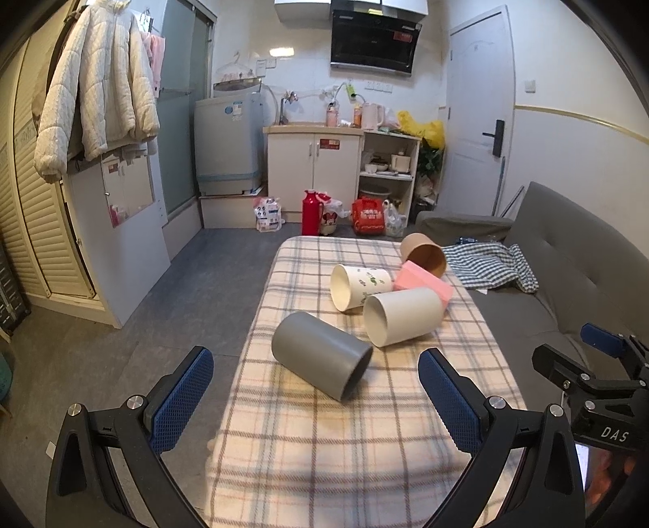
The distance from the camera to the spot at pixel [461, 264] comes out to 0.89 metres.
Going straight from the spot at pixel [147, 312] to the spot at pixel [428, 165] covers 2.27 metres.
Straight-line distance, the spot at pixel [476, 159] to the spot at pixel [339, 88]: 1.29 metres.
The spot at pixel [428, 165] sits 1.80 metres from the camera.
The camera is separated from the spot at pixel [400, 235] by 1.88 metres.
Looking at the spot at pixel [147, 312] and the spot at pixel [167, 232], what sits nearer the lens is the spot at pixel [147, 312].
Of the spot at pixel [339, 88] and the spot at pixel [476, 159], the shallower in depth is the spot at pixel [476, 159].
